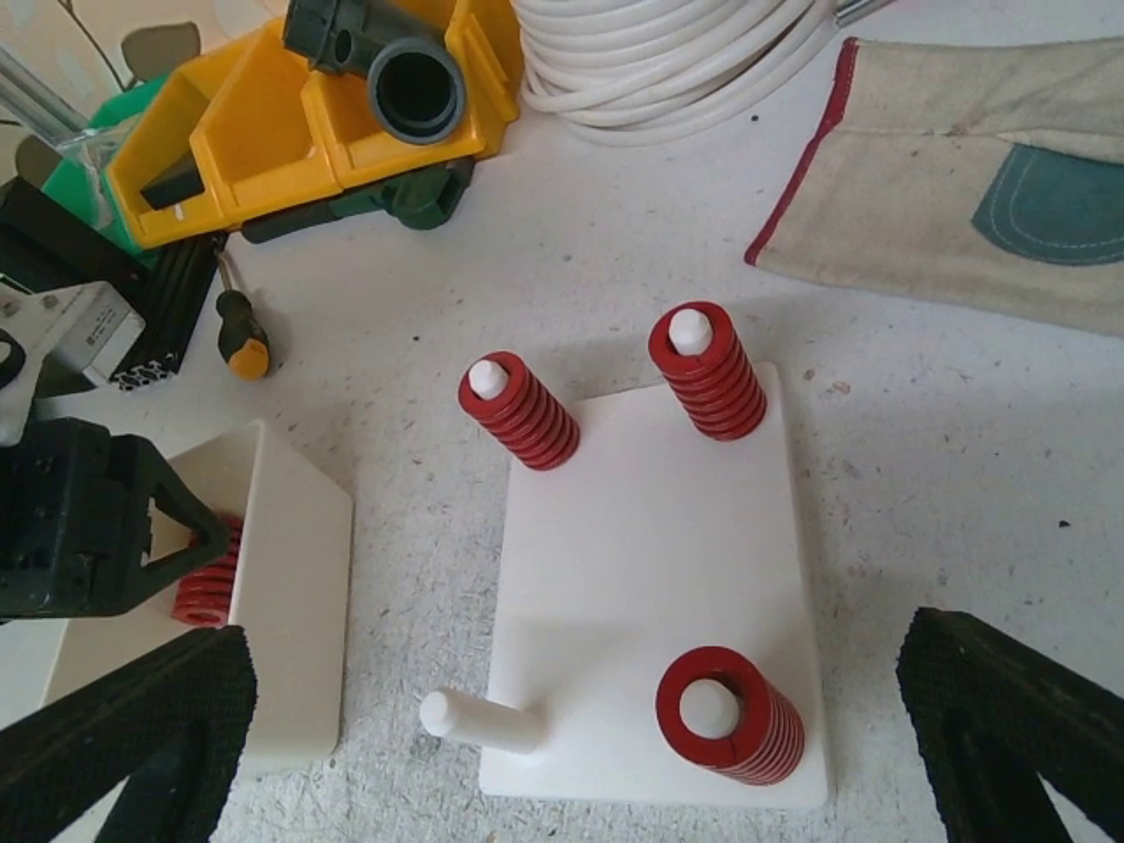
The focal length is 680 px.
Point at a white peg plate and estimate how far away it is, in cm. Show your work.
Position in the image: (650, 580)
Opposite edges: (584, 400), (634, 801)
Apparent span = sqrt((634 - 584)^2 + (801 - 400)^2) = 404 px
True span: about 16.0 cm
Depth = focal length * true span / apparent span = 680 * 16.0 / 404 = 26.9 cm
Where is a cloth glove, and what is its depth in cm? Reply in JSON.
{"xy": [984, 176], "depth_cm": 27.6}
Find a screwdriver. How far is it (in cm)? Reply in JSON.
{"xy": [237, 327], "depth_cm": 45.3}
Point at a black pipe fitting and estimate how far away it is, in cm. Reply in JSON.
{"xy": [415, 79], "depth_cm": 41.1}
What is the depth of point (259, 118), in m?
0.548
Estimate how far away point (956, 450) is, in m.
0.240
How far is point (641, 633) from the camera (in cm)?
24.4
